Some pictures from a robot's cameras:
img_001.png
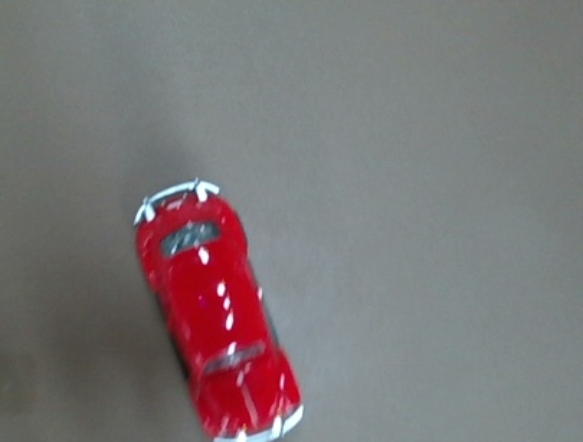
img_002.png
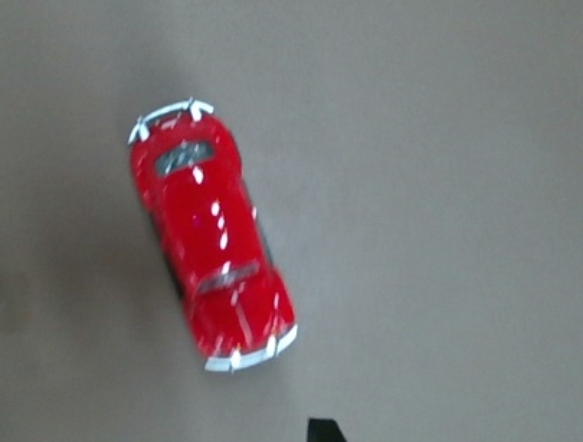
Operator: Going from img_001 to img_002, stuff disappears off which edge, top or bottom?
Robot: Top.
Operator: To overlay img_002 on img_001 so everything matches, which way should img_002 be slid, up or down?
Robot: Down.
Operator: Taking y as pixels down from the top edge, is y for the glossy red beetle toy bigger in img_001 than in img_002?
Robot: Yes.
